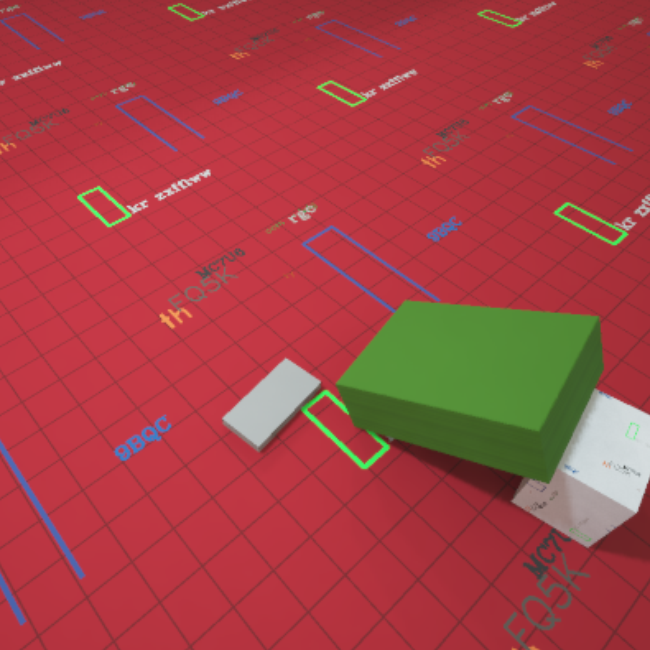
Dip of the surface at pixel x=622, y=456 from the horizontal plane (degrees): 0
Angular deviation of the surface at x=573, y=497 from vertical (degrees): 0
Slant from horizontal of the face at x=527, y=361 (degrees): 28
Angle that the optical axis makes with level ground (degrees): 50
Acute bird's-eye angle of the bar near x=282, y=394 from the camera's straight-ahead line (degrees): 34
